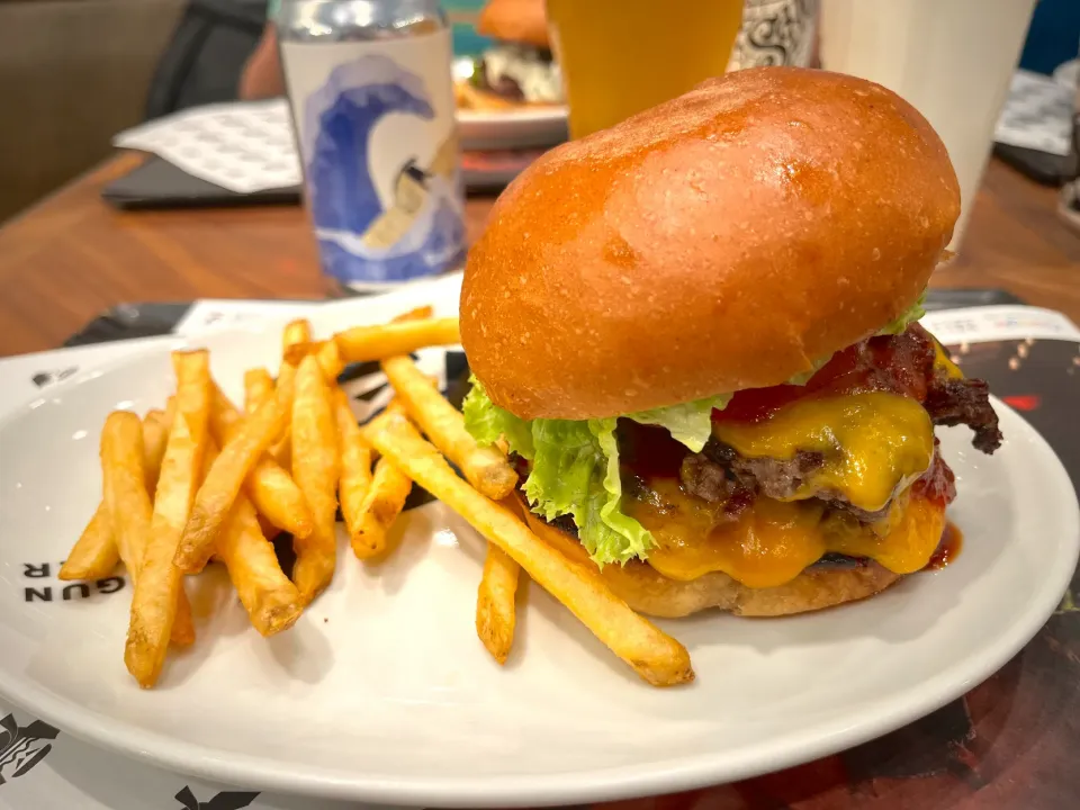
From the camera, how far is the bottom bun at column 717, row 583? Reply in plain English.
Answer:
25.5 cm.
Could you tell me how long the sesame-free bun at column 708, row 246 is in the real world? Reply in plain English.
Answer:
Approximately 10.8 cm.
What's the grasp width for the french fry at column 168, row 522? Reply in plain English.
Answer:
I'd put it at 0.8 cm.
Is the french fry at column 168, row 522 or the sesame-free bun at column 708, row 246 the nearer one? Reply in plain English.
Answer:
The sesame-free bun.
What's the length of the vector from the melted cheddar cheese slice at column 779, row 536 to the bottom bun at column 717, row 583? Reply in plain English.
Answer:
It comes to 1.9 cm.
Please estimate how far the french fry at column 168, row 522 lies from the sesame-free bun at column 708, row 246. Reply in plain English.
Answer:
That's roughly 14.2 cm.
